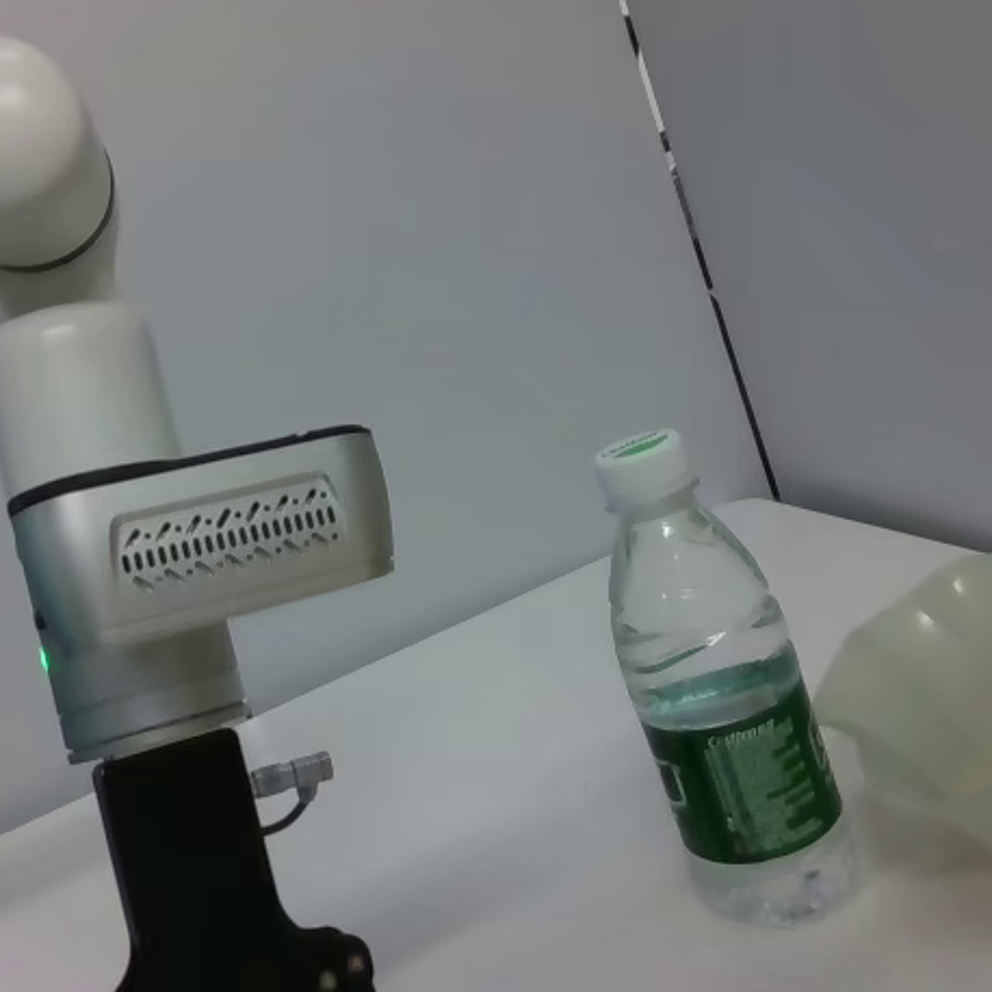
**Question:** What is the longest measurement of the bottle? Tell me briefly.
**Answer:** It comes to about 17.8 cm.

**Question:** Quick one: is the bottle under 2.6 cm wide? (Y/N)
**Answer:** N

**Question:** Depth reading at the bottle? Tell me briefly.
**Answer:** 44.4 cm from the camera.

